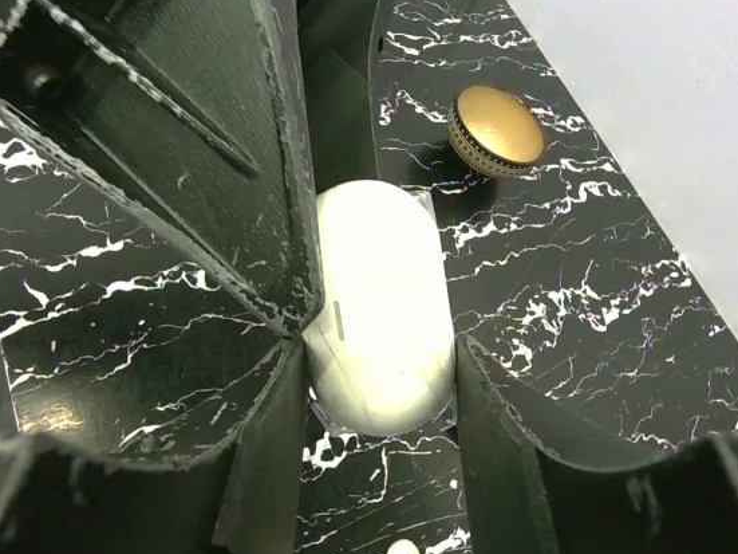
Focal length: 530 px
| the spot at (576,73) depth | 728 millimetres. |
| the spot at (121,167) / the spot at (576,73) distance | 751 millimetres. |
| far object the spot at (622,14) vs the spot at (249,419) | The spot at (622,14). |
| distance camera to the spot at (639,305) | 577 millimetres. |
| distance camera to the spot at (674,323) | 584 millimetres. |
